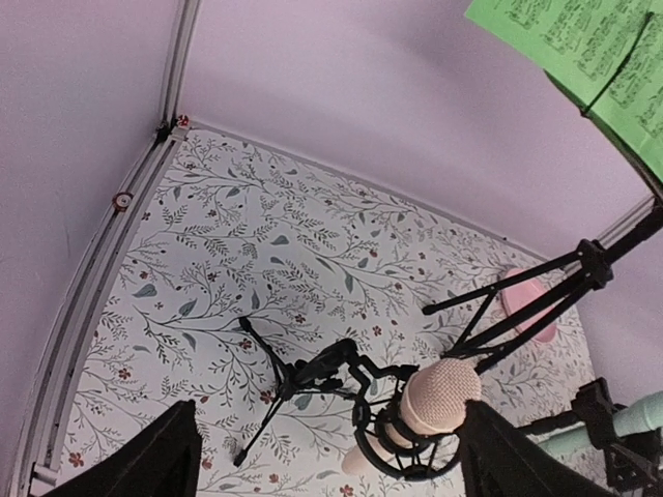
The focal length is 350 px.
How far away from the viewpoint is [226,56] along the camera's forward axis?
1.795 ft

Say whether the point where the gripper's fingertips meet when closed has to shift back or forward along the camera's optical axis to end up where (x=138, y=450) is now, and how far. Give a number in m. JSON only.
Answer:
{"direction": "back", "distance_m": 0.031}

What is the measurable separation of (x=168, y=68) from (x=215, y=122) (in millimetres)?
153

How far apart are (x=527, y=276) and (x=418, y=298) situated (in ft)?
0.746

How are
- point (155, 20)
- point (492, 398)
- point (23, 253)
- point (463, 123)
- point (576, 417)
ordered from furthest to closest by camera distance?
point (463, 123), point (492, 398), point (155, 20), point (576, 417), point (23, 253)

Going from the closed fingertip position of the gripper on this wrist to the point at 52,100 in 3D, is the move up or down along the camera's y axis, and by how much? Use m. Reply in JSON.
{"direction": "up", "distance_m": 0.187}

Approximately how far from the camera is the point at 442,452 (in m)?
0.460

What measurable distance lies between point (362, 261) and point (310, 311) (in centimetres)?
14.7

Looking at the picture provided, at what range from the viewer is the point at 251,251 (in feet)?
1.735

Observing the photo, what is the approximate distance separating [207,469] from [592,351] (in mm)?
1016

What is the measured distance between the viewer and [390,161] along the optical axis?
722 millimetres

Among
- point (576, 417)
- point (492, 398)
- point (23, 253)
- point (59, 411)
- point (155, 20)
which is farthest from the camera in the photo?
point (492, 398)

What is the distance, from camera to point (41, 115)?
0.237 metres

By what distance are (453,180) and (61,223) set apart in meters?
0.737

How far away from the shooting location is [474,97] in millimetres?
584

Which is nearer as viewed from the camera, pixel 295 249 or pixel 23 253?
pixel 23 253

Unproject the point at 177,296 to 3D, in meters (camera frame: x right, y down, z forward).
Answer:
(-0.201, 0.070, 0.439)

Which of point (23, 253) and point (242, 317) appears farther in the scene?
point (242, 317)

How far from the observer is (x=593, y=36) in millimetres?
218

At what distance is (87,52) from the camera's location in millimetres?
267

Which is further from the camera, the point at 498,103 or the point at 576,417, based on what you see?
the point at 498,103

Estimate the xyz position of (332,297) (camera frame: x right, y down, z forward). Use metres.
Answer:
(0.005, 0.083, 0.544)

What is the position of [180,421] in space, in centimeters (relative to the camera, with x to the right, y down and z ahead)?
(-4.0, 4.8, 8.1)

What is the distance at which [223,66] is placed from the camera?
1.847 ft

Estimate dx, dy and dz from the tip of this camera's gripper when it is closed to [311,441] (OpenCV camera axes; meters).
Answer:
(-0.022, 0.200, 0.309)

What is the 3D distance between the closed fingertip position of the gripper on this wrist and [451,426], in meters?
0.152

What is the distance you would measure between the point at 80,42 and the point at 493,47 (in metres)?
0.603
